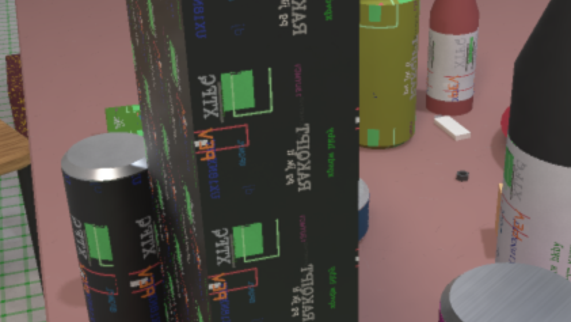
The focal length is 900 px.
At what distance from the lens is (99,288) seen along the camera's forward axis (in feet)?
1.66

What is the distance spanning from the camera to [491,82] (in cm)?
90.7

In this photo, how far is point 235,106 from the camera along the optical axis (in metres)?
0.27

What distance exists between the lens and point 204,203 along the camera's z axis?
28.2 centimetres

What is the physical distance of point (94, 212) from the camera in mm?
483

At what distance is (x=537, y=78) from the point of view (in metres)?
0.42

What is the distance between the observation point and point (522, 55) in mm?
437

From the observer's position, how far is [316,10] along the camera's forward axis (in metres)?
0.26
